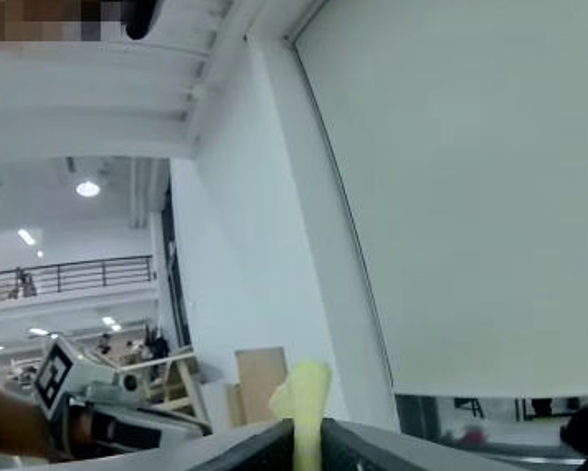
more remote of the point at (x=240, y=218) and the point at (x=141, y=329): point at (x=141, y=329)
the point at (x=225, y=270) camera distance (meters): 1.51
measured distance the point at (x=141, y=329) to the point at (x=225, y=270) (meters): 5.83
d(the point at (x=91, y=308), the point at (x=451, y=304)) (meters): 7.42
